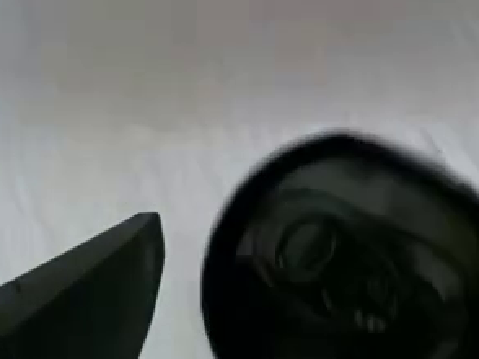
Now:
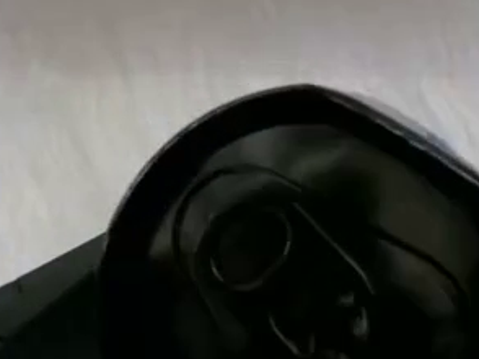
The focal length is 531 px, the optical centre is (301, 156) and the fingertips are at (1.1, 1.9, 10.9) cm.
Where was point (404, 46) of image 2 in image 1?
[455, 93]
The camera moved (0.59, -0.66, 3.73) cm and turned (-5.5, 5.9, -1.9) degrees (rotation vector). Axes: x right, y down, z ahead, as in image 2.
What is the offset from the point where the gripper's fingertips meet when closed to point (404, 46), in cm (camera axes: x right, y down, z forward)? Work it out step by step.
In image 1: (455, 93)
Lens distortion: small
Without the rotation = (455, 93) rotated by (5.5, -5.9, 1.9) degrees = (402, 47)
Shift in x = 402 - 404 = -2 px, too small to triangulate
Depth ≈ 22.7 cm
Right of the camera = (x - centre x) · depth / focal length = (404 - 301) · 22.7 / 531 = 4.4 cm
Down from the camera = (y - centre y) · depth / focal length = (46 - 156) · 22.7 / 531 = -4.7 cm
Offset = (right, down, depth) - fingertips = (4.4, -4.7, 22.7) - (1.1, 1.9, 10.9) = (3.3, -6.6, 11.8) cm
Between the fingers? no
